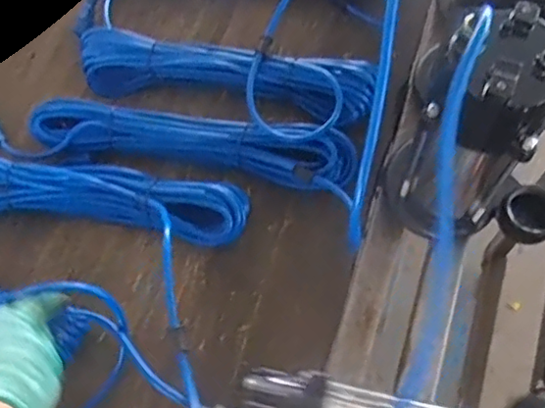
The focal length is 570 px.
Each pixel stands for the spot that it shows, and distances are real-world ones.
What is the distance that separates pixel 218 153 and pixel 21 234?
240 mm

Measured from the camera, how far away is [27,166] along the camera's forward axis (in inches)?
24.01

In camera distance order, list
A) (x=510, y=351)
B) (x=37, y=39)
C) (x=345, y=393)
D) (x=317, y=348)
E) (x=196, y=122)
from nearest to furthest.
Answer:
(x=345, y=393), (x=317, y=348), (x=196, y=122), (x=37, y=39), (x=510, y=351)

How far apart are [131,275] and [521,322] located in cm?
103.9

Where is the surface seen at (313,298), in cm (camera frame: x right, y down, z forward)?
(4.1, 9.6, 57.9)

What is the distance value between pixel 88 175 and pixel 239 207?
0.16 meters

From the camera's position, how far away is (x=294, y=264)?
1.948 feet

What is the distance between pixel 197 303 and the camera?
0.59 m

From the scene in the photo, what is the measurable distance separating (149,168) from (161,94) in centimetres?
10.1

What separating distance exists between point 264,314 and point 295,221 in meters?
0.10

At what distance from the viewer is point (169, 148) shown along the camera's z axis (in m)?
0.64

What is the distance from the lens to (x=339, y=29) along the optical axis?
723 mm

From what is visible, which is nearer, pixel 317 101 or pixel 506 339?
pixel 317 101

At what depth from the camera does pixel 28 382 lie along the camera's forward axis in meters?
0.41

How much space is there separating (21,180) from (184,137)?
0.587ft

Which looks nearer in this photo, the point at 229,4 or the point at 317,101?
the point at 317,101

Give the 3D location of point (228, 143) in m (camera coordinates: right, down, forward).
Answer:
(-0.047, -0.065, 0.618)

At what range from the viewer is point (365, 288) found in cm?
57.8

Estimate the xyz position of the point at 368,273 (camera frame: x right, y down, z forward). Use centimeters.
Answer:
(9.8, 7.1, 58.5)

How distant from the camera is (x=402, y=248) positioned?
0.60 metres

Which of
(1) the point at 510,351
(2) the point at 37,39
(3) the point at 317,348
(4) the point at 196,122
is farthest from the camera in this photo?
(1) the point at 510,351

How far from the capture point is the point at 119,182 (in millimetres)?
597

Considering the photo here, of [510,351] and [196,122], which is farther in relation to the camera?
[510,351]
